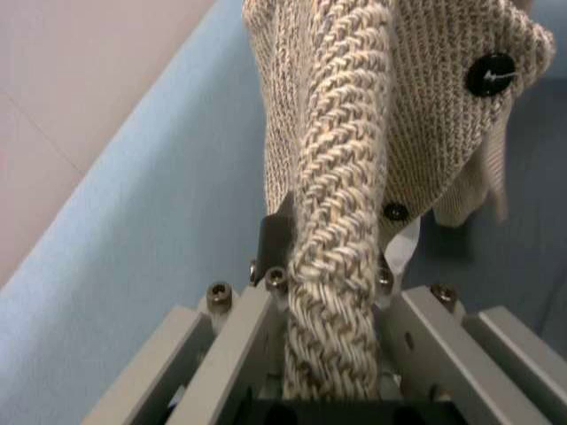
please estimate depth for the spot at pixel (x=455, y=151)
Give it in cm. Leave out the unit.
15.3

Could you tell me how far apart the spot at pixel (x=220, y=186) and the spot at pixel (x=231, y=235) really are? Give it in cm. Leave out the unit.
8.1

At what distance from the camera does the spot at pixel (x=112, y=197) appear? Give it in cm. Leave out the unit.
40.1

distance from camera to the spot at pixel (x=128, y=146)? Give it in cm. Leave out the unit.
43.2

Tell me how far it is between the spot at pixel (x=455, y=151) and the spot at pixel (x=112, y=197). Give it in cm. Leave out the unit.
41.4

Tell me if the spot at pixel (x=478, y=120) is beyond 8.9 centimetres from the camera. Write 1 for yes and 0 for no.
1

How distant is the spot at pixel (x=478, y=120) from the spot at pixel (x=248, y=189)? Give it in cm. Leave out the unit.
49.6

